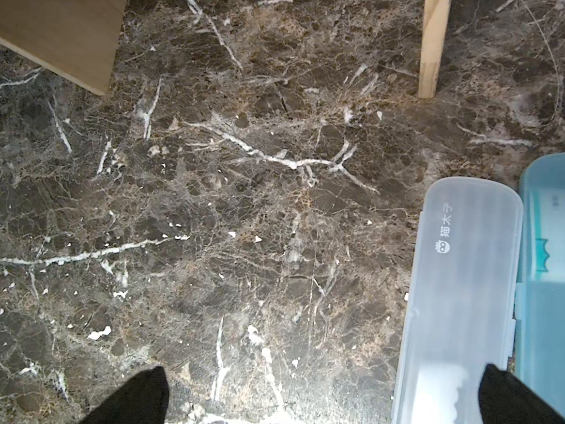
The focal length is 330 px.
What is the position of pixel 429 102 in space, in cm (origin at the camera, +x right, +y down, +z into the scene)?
(13.7, -9.5, 28.5)

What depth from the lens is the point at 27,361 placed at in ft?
1.365

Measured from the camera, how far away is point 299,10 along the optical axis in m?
0.346

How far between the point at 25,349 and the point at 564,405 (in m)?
0.534

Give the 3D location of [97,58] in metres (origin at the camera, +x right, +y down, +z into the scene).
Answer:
(-0.219, -0.173, 0.412)

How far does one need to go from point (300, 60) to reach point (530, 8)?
21.8cm

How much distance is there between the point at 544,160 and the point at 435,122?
3.55 inches

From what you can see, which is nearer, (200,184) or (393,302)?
(393,302)

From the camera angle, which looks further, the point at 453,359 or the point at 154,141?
the point at 154,141

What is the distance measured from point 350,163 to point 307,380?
18.8cm

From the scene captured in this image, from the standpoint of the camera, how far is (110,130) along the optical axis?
420mm

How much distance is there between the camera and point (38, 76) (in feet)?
1.569

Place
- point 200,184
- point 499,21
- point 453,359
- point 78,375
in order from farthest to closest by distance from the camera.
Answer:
point 78,375
point 200,184
point 499,21
point 453,359

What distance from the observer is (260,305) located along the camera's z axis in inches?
12.59

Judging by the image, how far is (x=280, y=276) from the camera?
0.317 metres

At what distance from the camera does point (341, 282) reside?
29.4cm

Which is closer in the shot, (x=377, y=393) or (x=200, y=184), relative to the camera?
(x=377, y=393)

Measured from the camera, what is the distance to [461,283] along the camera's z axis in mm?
243

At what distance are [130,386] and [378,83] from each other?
0.979 ft

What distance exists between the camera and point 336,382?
0.285 meters

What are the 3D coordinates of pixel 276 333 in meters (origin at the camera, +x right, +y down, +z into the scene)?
(-0.003, 0.105, 0.310)

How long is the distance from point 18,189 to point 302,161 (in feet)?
1.257

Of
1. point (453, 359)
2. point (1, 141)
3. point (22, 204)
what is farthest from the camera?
point (1, 141)
